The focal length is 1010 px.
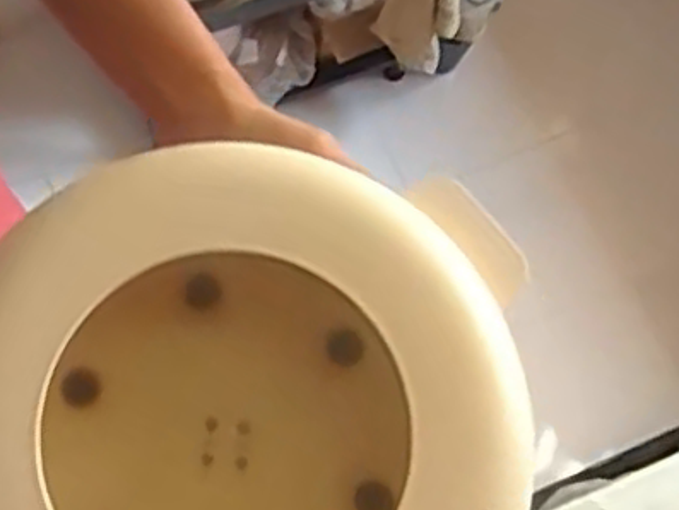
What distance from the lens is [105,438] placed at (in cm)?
41.2

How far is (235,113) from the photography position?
460 millimetres

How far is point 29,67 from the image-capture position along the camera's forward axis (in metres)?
1.600

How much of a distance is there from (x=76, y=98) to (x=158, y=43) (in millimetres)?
1228

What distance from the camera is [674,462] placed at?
3.246 feet

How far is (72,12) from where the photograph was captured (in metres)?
0.449

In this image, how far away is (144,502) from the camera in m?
0.408

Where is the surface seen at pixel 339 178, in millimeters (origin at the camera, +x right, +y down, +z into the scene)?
(-1, -29, 385)

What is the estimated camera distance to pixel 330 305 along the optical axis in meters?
0.438

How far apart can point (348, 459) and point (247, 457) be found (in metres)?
0.042

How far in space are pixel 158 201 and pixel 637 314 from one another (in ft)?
5.335

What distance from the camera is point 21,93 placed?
1.607m

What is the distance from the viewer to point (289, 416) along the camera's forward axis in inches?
16.64

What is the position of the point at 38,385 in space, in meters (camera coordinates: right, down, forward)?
(-0.108, 0.047, 0.352)

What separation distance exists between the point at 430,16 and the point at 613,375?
0.719 metres

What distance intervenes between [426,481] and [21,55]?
1.407 m

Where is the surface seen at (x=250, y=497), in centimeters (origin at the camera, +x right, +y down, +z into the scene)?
(-3.7, 9.9, 41.2)
